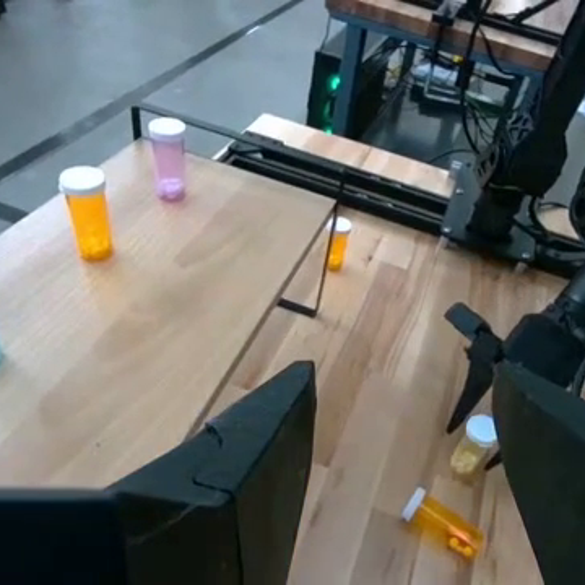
Which lateral direction increases the gripper's distance from the yellow bottle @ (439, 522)?

left

relative to the white cap @ (82, 179), is the yellow bottle left or right in the picture?

right

As seen in this image, should the gripper go down or up to line up with the yellow bottle?

down

